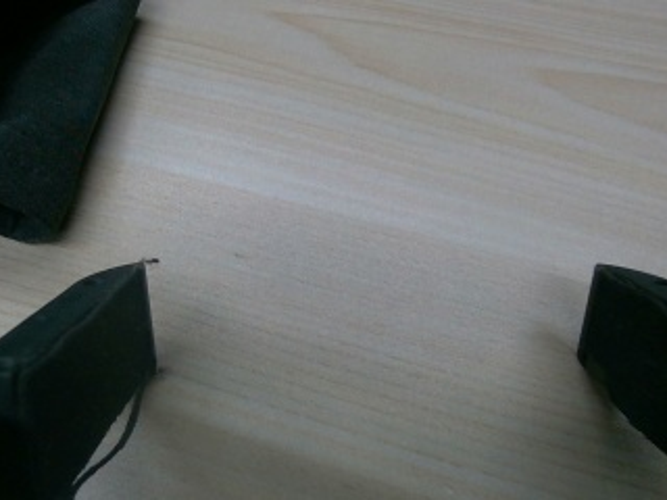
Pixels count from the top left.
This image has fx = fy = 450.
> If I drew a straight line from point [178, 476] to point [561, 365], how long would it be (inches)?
They're about 3.9 inches apart.
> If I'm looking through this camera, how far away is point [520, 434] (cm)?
Roughly 10.9 centimetres from the viewpoint.
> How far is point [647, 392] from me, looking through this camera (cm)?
Somewhere near 7.9 centimetres.
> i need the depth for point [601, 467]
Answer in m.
Roughly 0.106 metres from the viewpoint.
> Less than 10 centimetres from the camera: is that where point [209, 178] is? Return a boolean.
false
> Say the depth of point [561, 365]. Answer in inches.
4.6 inches, roughly.
